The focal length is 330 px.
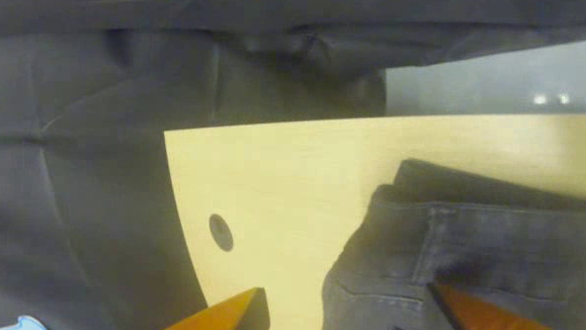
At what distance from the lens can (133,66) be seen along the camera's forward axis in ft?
1.445

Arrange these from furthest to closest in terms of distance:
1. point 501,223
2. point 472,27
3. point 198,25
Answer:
point 472,27
point 198,25
point 501,223

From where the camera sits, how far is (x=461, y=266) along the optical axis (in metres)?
0.119

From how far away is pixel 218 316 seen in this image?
116mm

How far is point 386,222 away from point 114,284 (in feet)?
1.782

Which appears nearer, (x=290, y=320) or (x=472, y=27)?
(x=290, y=320)

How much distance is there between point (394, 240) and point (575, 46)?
2.856 feet

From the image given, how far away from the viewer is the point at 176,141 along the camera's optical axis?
0.421 metres

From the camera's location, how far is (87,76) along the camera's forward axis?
0.394 metres

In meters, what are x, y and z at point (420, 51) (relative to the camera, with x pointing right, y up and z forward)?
(0.286, 0.298, 0.644)

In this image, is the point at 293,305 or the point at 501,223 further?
the point at 293,305

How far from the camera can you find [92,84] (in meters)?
0.404

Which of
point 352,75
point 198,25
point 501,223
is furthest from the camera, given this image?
point 352,75

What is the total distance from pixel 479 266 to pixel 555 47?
84.7 centimetres

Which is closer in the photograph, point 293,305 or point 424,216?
point 424,216

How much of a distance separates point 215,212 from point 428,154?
0.267 m

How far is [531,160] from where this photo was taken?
112 millimetres

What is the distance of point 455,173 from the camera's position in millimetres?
142

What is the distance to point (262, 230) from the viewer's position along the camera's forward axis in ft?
0.932

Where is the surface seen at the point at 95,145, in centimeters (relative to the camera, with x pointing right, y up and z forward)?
(-31.6, 3.2, 43.3)

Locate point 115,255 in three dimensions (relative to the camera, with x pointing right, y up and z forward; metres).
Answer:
(-0.319, -0.177, 0.476)

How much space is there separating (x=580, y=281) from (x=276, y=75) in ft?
2.189

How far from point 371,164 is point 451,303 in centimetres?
10.1
